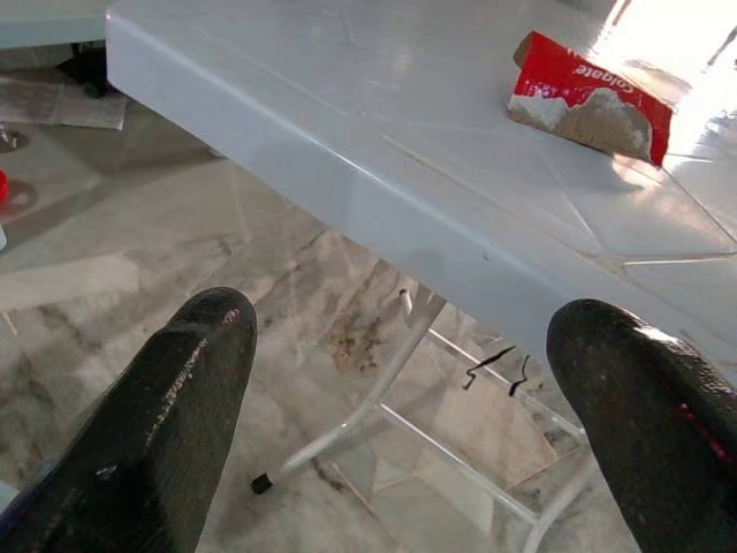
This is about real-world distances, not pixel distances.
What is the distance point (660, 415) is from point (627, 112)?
0.946 feet

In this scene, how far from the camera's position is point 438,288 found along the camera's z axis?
22.1 cm

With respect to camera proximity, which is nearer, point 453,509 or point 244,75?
point 244,75

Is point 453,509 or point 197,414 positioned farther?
point 453,509

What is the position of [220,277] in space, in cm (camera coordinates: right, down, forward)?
(-35.2, 1.3, 109.5)

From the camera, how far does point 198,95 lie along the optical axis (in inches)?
9.97

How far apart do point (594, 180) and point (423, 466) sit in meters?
0.77

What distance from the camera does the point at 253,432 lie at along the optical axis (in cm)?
87.3

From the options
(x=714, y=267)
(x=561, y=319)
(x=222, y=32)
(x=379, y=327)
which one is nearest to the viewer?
(x=561, y=319)

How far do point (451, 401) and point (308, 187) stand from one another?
2.889ft

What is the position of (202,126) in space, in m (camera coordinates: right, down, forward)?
(-0.093, -0.081, 0.259)

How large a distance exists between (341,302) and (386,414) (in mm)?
377

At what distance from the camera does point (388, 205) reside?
0.22 meters

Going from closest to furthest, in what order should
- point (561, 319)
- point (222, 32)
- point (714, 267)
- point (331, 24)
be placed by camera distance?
point (561, 319)
point (714, 267)
point (222, 32)
point (331, 24)

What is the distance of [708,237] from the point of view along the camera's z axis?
0.852ft

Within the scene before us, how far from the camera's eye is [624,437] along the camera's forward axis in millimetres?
76

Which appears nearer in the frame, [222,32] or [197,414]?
[197,414]

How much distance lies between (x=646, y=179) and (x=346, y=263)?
97.6cm

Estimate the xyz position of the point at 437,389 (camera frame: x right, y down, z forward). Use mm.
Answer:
(148, 264, 1038)

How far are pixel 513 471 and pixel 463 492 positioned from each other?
0.416ft

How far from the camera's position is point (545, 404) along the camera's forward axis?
3.524 feet

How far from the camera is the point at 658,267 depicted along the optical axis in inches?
8.74

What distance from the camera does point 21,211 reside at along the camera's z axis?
1078 mm
